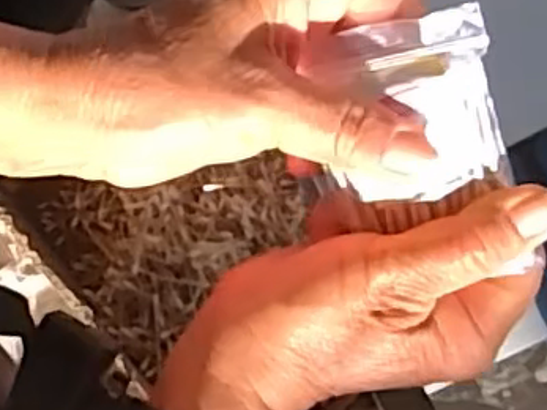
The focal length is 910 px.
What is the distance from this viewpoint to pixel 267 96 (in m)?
0.250

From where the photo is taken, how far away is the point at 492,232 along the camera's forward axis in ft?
0.909

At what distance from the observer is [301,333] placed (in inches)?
11.12

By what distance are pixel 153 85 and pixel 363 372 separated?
0.112 metres

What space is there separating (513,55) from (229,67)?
24.7 cm

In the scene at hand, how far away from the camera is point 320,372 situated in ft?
0.945

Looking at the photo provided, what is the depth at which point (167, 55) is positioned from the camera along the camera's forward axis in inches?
9.97

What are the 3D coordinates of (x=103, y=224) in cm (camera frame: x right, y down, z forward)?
(-16.1, 1.8, 85.7)

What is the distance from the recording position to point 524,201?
11.00 inches

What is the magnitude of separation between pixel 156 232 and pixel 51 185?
130 mm

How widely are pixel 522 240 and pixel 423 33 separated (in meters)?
0.070

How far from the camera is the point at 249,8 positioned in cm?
26.0

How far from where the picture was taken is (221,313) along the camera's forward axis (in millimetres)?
296

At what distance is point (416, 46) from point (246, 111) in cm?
5.9

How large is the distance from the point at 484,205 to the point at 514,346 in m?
0.172

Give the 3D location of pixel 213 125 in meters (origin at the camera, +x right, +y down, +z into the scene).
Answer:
(-0.017, -0.023, 0.255)

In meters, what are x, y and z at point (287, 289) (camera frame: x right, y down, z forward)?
(0.004, 0.026, 0.285)

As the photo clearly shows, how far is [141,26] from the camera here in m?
0.260
